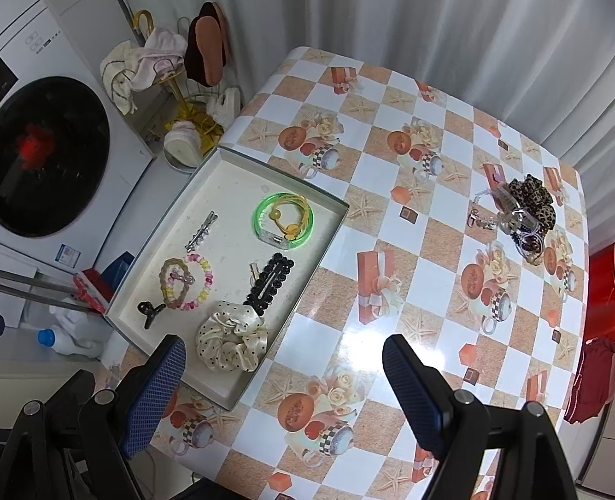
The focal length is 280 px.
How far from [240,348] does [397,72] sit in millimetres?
830

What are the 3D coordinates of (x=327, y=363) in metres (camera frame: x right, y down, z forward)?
(0.026, 0.140, 0.332)

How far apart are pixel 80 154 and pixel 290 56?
0.737 meters

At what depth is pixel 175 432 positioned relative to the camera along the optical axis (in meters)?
0.292

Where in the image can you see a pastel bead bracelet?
(198, 280)

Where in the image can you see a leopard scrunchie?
(530, 200)

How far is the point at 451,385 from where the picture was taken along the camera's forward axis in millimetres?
320

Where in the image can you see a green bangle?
(284, 220)

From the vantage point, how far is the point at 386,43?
62.6cm

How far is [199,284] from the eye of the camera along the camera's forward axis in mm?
350

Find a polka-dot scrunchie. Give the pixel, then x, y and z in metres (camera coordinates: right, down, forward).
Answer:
(231, 336), at (-0.089, 0.102, 0.318)

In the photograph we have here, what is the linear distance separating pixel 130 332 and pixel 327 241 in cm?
29.8

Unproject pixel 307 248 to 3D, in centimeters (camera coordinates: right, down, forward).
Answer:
(0.1, -0.2, 37.4)

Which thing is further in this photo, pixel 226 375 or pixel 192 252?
pixel 192 252

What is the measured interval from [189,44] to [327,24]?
0.383 m

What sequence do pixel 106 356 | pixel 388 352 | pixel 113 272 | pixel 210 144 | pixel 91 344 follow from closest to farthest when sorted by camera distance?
1. pixel 388 352
2. pixel 106 356
3. pixel 91 344
4. pixel 113 272
5. pixel 210 144

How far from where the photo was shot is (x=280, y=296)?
1.157 ft

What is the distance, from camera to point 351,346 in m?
0.339

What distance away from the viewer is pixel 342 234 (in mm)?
385

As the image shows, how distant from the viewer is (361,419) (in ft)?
1.013

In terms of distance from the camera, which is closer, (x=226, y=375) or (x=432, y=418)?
(x=432, y=418)

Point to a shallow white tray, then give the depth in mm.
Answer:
[226, 184], 399 mm
